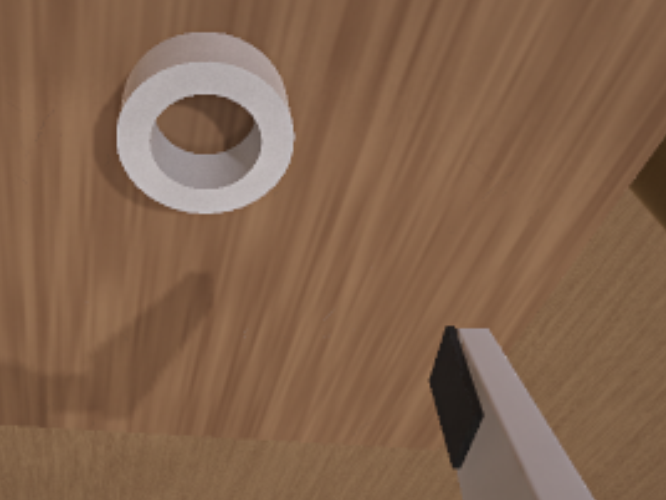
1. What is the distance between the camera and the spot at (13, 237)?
I'd estimate 20.7 cm.
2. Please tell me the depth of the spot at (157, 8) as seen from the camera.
Roughly 16.4 cm from the viewpoint.
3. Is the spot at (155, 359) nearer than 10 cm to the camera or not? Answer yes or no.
no
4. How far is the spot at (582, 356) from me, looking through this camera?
The camera is 177.6 cm from the spot at (582, 356).
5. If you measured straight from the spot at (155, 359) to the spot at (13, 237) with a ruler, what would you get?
approx 8.4 cm
